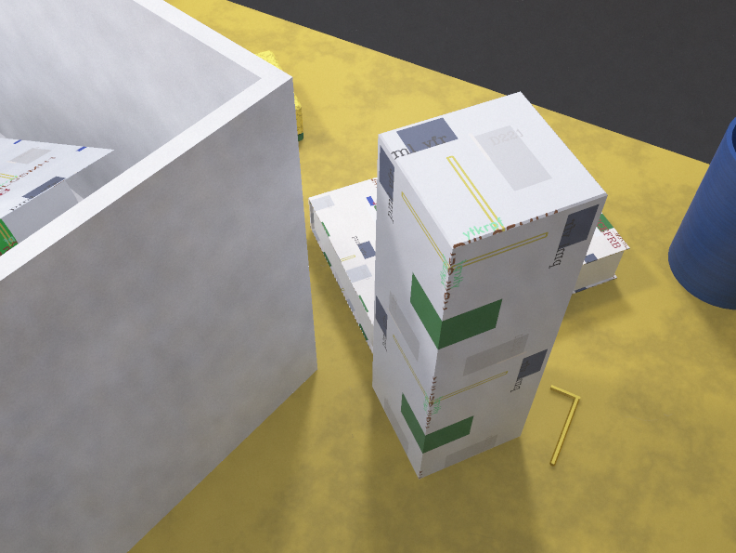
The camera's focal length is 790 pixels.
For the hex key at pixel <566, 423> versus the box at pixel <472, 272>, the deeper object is the hex key.
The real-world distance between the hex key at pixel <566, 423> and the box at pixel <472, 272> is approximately 7.8 in.
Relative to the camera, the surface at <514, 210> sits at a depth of 11.3 in.
